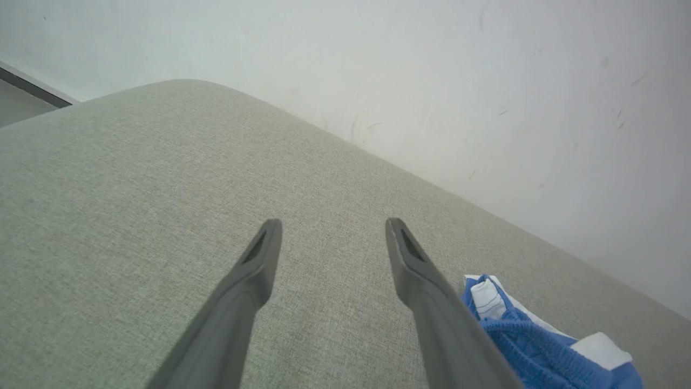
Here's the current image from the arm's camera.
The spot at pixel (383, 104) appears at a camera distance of 52 centimeters.
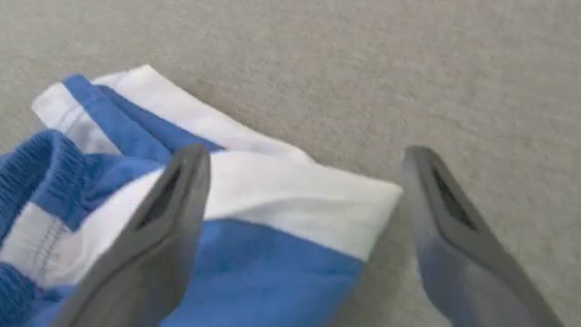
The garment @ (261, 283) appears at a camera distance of 15 centimeters.
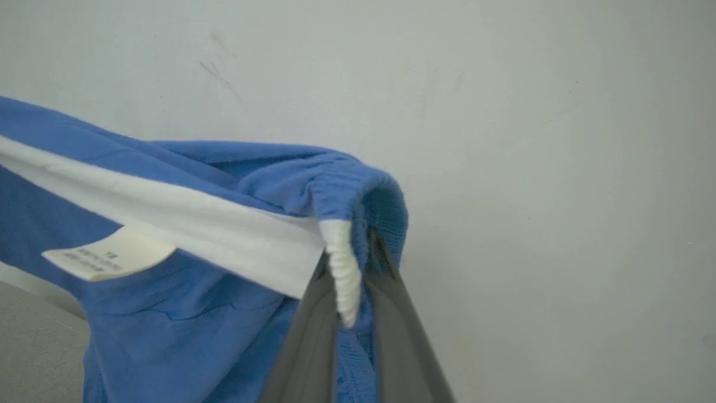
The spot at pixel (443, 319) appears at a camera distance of 28 centimeters.
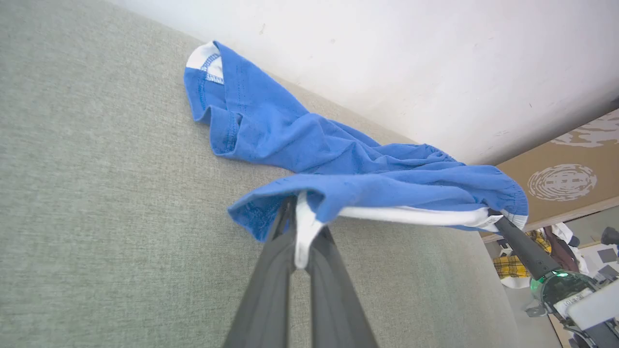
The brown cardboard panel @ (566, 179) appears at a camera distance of 75 centimeters.
